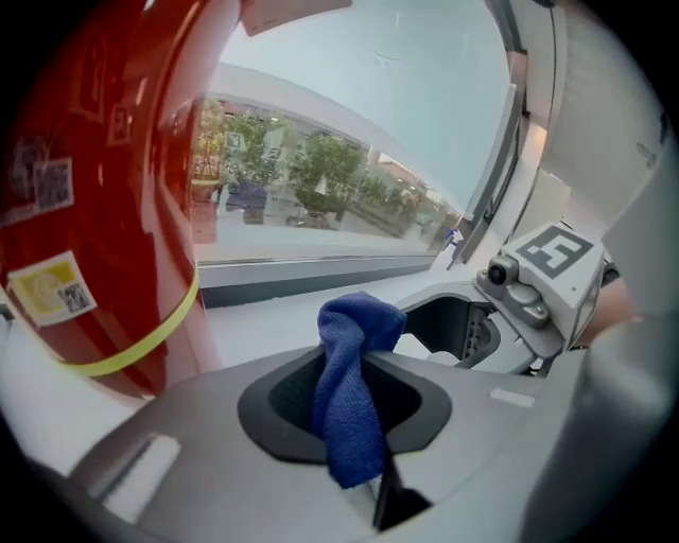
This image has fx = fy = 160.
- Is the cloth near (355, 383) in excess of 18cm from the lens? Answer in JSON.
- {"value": false}
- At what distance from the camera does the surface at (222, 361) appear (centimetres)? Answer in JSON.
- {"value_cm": 20.1}
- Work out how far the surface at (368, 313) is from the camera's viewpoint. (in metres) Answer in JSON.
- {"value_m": 0.102}
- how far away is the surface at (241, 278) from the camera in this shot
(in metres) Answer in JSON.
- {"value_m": 0.292}
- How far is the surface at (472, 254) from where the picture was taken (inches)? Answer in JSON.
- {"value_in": 62.4}
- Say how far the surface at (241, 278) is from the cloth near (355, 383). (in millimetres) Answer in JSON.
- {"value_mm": 295}
